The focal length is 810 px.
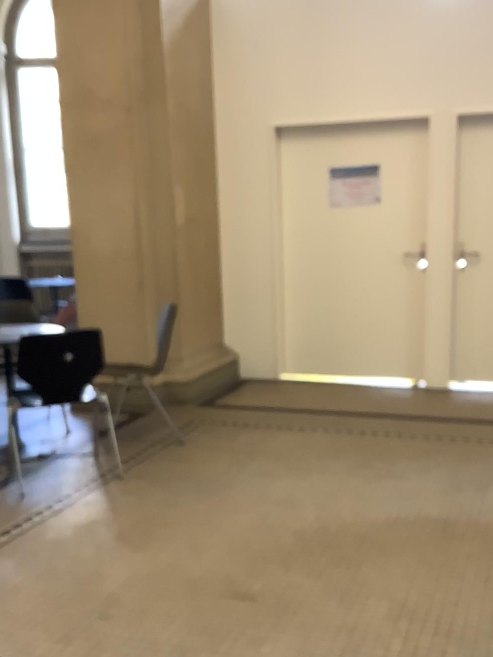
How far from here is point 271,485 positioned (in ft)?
13.5

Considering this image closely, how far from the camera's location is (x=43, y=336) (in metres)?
4.31

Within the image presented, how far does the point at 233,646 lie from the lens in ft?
8.33

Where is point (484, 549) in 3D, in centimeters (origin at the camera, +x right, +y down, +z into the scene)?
(96, 89, 320)

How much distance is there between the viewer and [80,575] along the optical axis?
311 centimetres

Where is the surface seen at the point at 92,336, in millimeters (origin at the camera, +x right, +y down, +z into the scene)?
(-803, 44, 4273)

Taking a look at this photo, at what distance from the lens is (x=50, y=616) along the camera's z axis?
2787 millimetres

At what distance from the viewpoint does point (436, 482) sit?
13.2 ft

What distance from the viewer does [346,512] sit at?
3700 millimetres

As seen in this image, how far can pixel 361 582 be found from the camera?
2956 mm

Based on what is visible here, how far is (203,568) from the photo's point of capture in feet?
10.3

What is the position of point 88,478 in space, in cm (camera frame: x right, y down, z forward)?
(-84, 80, 431)
